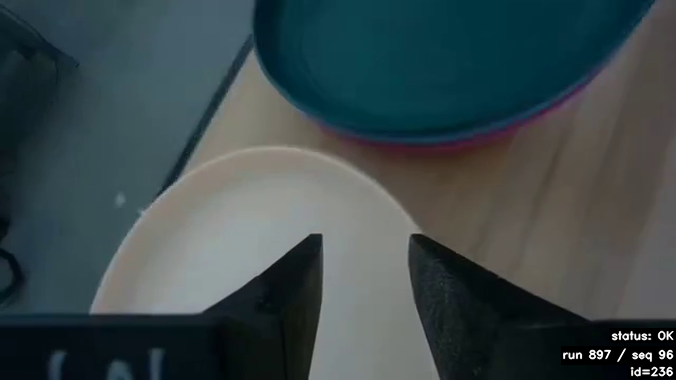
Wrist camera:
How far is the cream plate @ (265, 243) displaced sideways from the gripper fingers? Left 5.1 cm
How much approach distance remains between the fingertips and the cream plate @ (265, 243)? 7.1 cm
